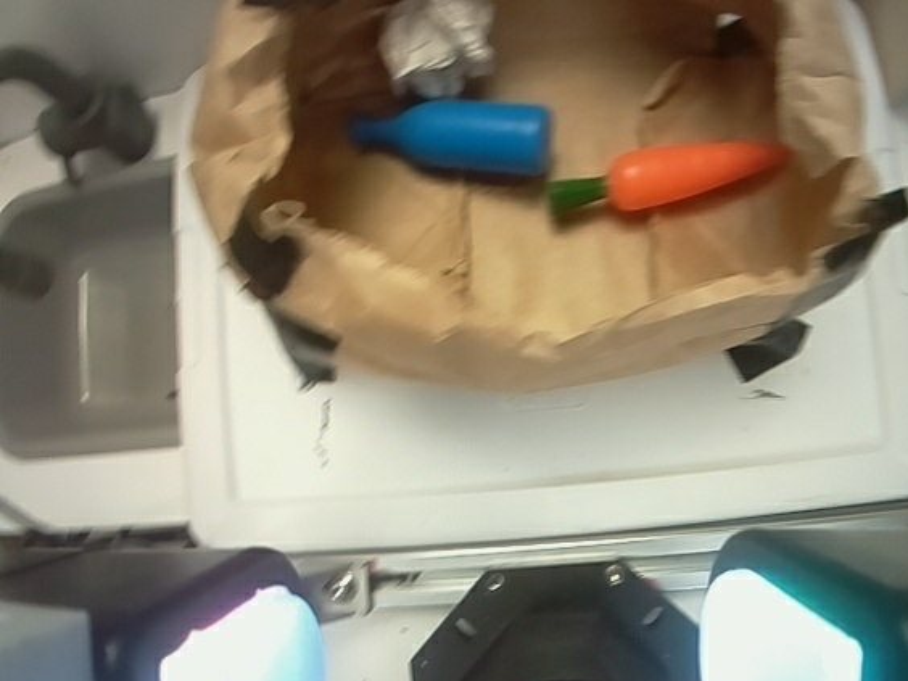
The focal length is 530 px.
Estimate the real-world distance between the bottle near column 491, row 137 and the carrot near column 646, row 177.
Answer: 7.9 cm
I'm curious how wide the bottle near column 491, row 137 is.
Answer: 3.3 cm
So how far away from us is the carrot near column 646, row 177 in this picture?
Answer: 26.0 cm
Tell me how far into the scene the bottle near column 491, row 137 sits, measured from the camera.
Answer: 26.0 cm
